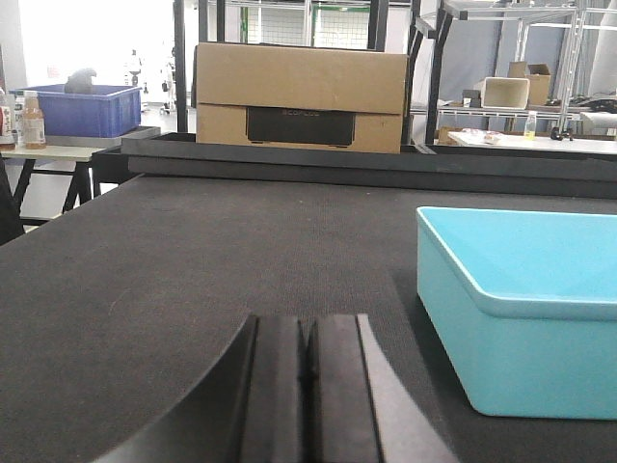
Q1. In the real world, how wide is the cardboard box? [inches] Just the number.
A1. 8.6

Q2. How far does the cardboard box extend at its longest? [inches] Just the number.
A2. 18.5

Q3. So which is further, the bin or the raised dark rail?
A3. raised dark rail

